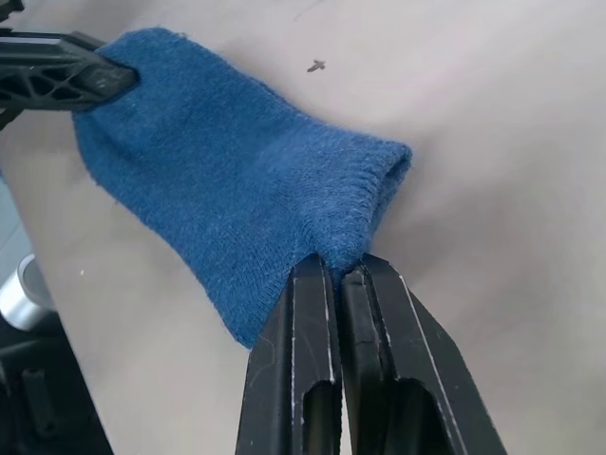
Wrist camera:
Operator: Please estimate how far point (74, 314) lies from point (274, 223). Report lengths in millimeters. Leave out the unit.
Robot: 139
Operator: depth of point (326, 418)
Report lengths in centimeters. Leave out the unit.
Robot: 5.8
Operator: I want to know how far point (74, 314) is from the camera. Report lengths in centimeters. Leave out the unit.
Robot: 18.8
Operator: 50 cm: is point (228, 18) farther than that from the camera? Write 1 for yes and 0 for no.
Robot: 0
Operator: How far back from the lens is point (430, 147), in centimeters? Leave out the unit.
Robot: 14.2
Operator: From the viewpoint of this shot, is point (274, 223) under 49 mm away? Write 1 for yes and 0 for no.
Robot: 0
